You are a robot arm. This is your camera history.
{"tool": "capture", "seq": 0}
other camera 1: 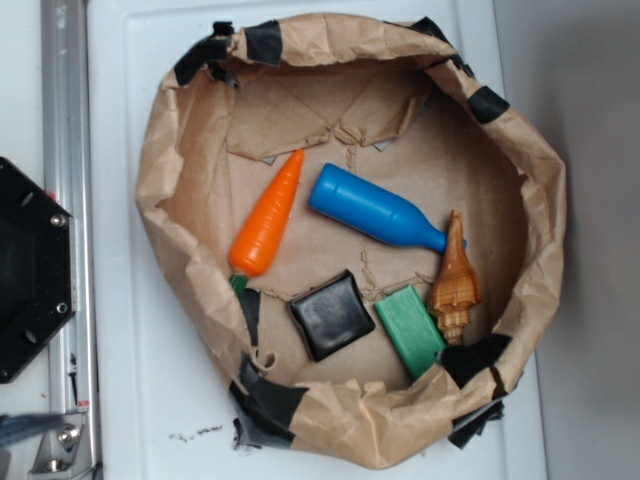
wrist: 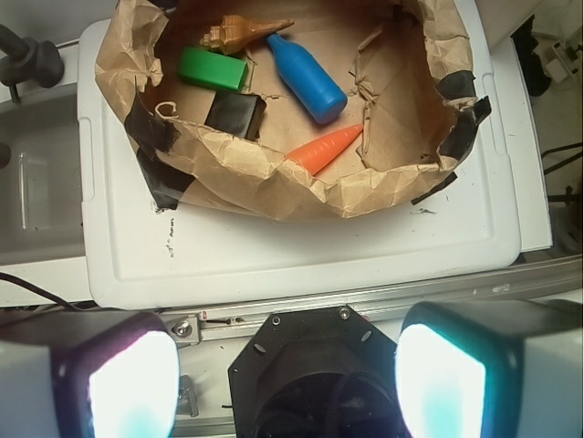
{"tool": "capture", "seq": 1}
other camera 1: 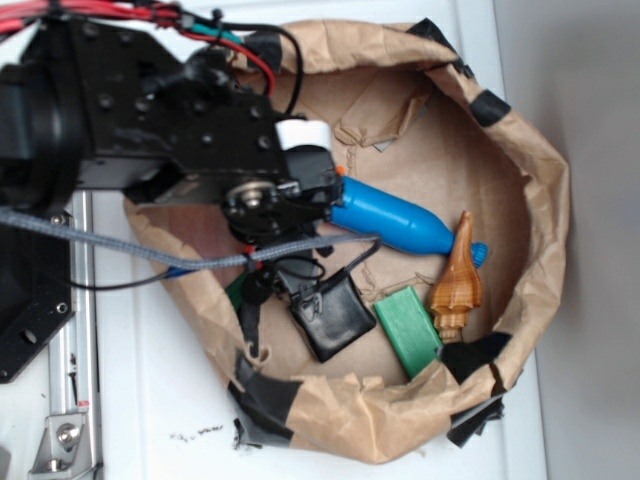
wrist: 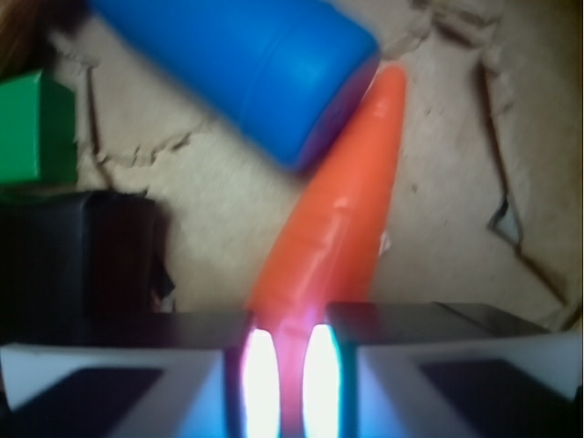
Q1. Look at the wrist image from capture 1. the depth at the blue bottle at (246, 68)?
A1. 6.7 centimeters.

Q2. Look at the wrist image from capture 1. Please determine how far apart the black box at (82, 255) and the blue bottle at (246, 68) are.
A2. 5.5 centimeters.

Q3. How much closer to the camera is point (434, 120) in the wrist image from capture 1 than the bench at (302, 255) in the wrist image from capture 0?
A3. 19.4 centimeters.

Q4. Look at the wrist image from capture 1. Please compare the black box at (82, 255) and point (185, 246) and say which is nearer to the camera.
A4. The black box at (82, 255).

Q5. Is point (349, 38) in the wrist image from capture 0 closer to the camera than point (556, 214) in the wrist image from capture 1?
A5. No.

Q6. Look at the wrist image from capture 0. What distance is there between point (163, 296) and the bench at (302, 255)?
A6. 13.6 centimeters.

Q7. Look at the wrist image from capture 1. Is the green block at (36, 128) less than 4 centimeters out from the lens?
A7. No.

